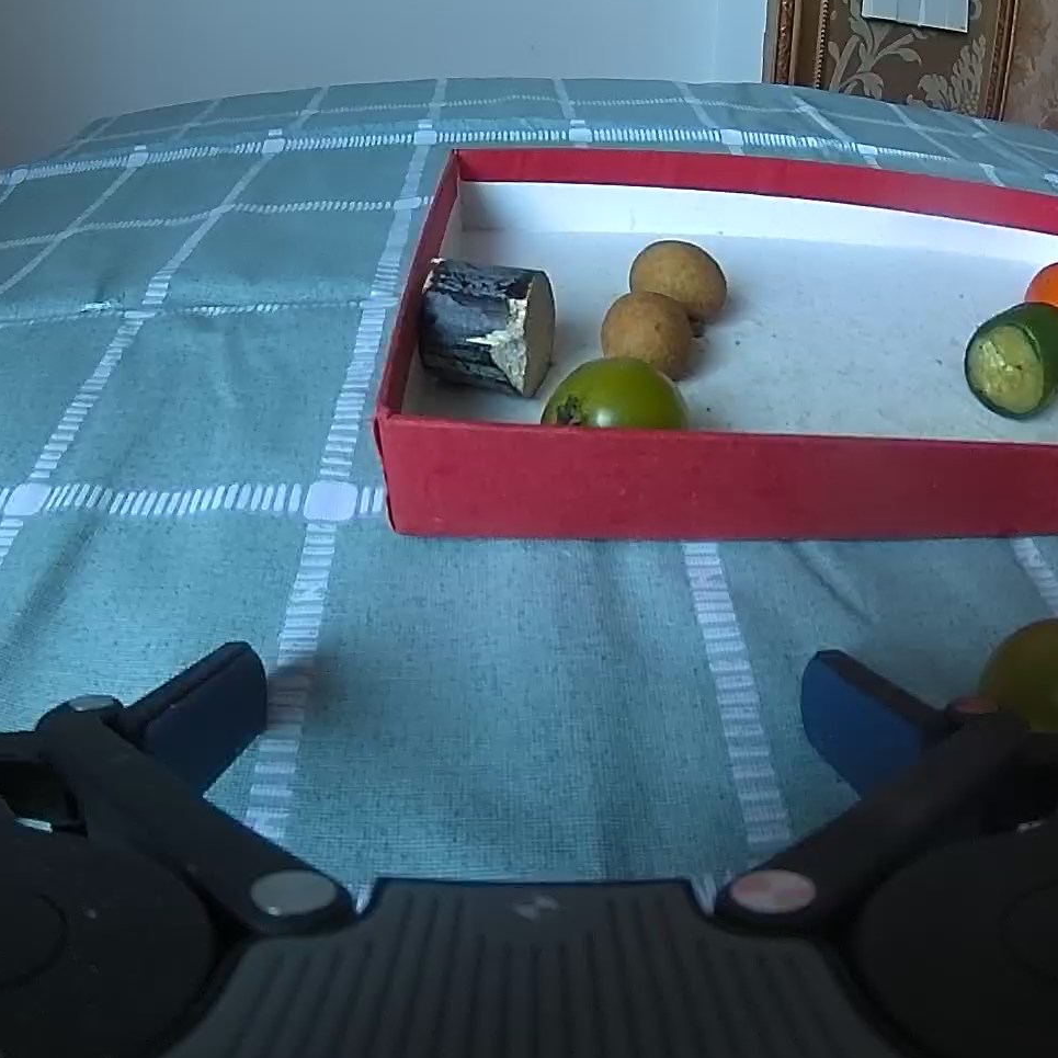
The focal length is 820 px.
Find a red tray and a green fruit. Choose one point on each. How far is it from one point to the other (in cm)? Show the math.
Red tray: pixel (866, 485), depth: about 17.4 cm
Green fruit: pixel (614, 396), depth: about 17.7 cm
Gap in the image plane: about 6.1 cm
Depth gap = 17.7 - 17.4 = 0.3 cm
Distance = sqrt(gap in the image plane^2 + depth gap^2) = sqrt(6.1^2 + 0.3^2) = 6.1 cm
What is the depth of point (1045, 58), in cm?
93.5
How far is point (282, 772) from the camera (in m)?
0.140
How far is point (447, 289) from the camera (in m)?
0.214
